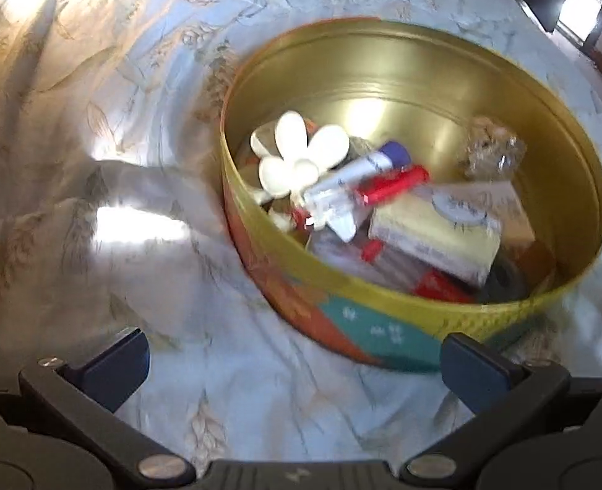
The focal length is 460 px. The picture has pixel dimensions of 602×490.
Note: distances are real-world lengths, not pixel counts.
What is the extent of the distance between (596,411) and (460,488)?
33mm

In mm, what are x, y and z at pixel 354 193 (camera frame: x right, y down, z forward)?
(32, -30, 268)

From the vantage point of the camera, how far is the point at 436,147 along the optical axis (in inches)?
15.26

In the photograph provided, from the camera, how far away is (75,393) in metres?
0.080

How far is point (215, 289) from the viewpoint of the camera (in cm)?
27.2

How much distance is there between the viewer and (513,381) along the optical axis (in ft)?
0.317

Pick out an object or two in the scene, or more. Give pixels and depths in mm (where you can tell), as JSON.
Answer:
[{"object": "crinkly clear packet", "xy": [492, 148]}, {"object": "yellow box", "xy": [434, 238], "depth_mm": 249}, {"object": "white tube", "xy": [347, 182], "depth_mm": 279}, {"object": "round gold tin", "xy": [576, 151], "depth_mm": 311}, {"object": "white flower clip", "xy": [297, 151], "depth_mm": 288}]

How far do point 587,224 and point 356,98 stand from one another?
22.1 centimetres

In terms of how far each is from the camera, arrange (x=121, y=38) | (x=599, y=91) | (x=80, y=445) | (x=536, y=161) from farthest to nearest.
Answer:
(x=599, y=91) → (x=121, y=38) → (x=536, y=161) → (x=80, y=445)

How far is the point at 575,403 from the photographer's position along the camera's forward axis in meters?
0.080

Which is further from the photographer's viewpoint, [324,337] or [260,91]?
[260,91]

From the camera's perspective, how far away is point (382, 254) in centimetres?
26.8

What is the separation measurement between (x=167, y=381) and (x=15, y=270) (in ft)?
0.394

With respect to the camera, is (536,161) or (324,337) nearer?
(324,337)

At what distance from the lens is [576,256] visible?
0.282 metres

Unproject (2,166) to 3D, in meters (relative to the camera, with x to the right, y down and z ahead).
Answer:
(-0.222, -0.055, 0.287)

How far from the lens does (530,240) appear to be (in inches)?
11.82

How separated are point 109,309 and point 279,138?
145 millimetres
